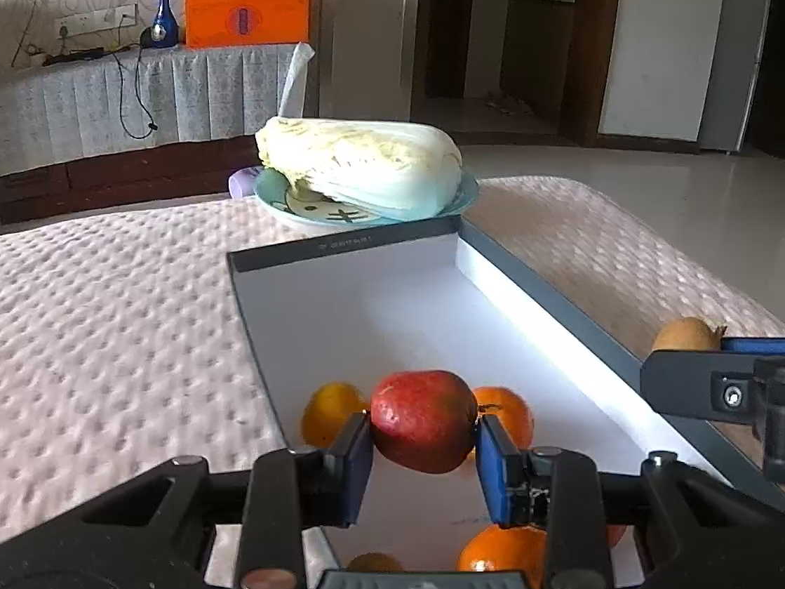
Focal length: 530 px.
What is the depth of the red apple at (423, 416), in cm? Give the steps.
Actual size ≈ 2.9 cm
Edges: (423, 371), (423, 472)
Size in the image = 472 − 371 = 101 px
Distance from the camera = focal length × actual size / size in the image = 530 × 2.9 / 101 = 15.2 cm
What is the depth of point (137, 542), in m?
0.06
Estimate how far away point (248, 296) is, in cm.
32.7
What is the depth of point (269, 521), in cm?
7.5
